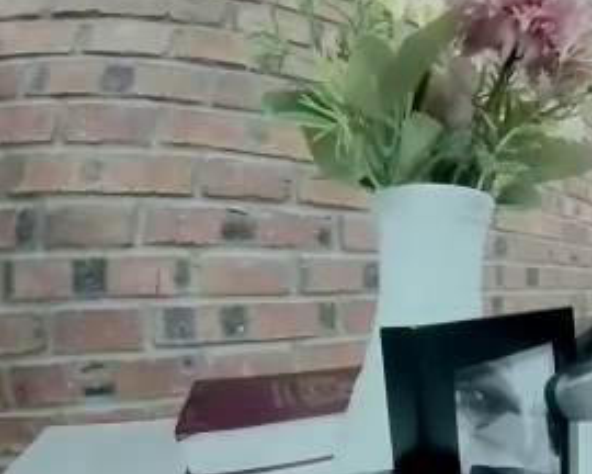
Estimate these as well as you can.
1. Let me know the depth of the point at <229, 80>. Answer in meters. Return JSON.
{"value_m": 0.458}
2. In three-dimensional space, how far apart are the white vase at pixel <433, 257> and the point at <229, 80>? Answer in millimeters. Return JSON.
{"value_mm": 422}
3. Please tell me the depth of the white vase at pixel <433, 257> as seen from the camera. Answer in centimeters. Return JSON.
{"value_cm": 12.6}
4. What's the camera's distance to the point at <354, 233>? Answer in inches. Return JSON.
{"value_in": 18.7}
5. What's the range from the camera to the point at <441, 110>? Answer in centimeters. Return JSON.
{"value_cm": 12.5}
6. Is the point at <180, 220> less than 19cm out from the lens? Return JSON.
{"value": false}
